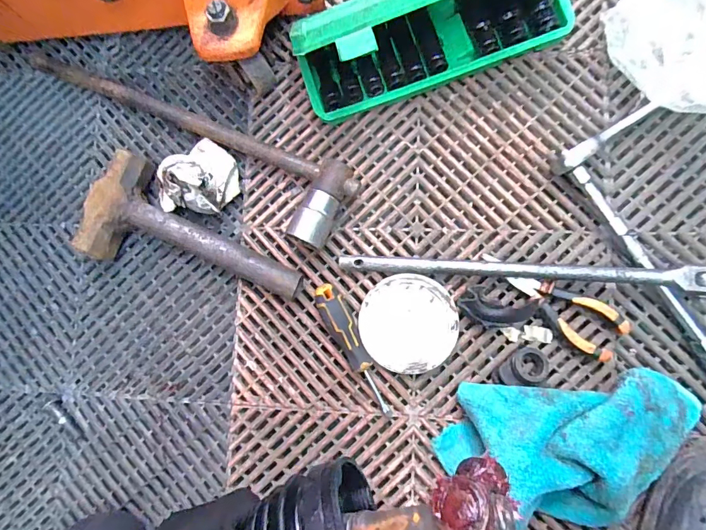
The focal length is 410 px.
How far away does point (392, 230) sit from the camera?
1.515 ft

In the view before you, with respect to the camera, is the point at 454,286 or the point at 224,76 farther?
the point at 224,76

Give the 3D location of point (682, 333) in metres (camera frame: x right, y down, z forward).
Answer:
(0.327, 0.068, 0.418)

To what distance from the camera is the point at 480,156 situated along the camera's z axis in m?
0.46

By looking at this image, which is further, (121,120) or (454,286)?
(121,120)

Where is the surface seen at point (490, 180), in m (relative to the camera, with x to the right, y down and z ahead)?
(0.151, -0.093, 0.458)

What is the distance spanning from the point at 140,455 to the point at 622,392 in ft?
1.64

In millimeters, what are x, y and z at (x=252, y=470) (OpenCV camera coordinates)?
(-110, 225, 446)

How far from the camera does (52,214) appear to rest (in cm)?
50.0

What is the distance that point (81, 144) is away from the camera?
0.51 meters

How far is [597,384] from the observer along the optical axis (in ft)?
1.40

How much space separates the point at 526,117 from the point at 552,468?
35.3cm

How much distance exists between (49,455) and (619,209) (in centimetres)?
69.5

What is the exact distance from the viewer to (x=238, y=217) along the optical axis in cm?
48.1

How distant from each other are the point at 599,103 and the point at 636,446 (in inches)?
13.70

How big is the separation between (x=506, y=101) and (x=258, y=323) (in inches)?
14.72

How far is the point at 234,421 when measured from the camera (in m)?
0.45

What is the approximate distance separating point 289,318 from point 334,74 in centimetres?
27.7

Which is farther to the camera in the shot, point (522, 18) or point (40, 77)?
point (40, 77)

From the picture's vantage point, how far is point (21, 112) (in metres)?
0.53

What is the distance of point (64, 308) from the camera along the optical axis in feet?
1.59
